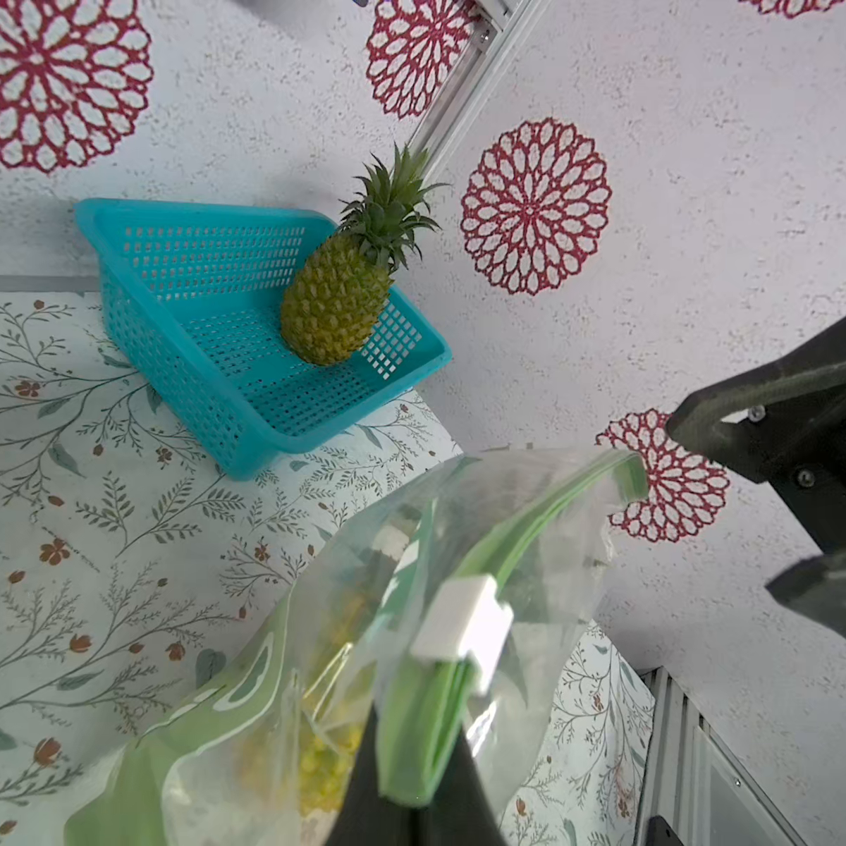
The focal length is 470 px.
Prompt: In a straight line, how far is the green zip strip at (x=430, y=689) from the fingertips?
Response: 3.8 centimeters.

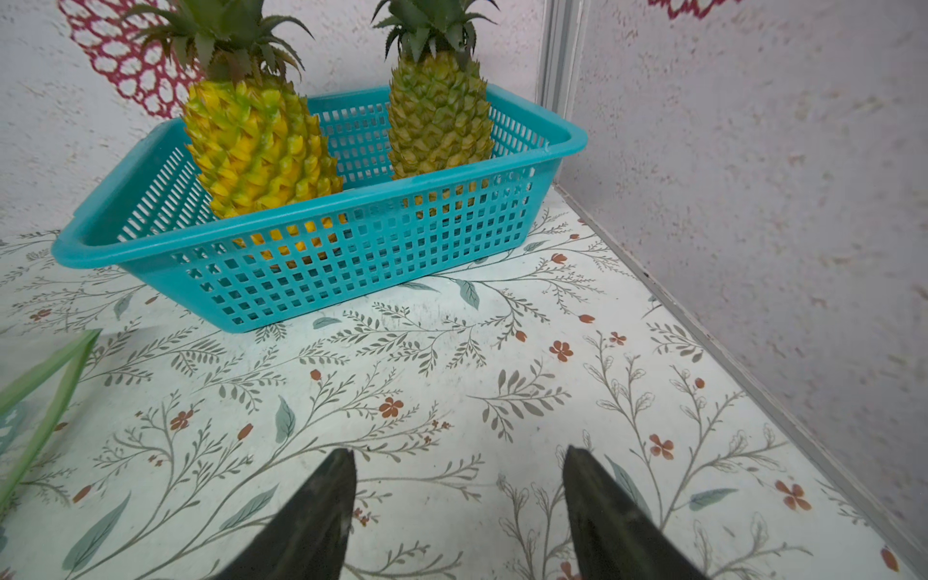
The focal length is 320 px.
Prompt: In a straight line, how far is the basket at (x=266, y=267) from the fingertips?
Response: 19.5 centimeters.

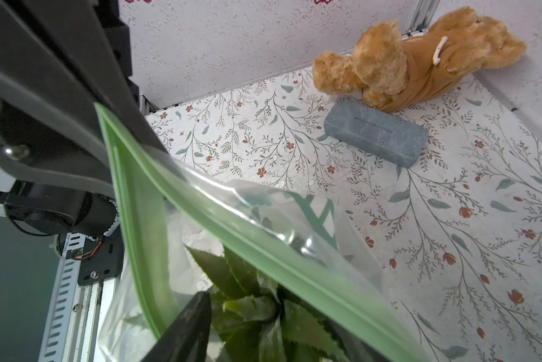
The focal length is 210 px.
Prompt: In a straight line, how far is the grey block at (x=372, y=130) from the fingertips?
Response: 35.2 centimeters.

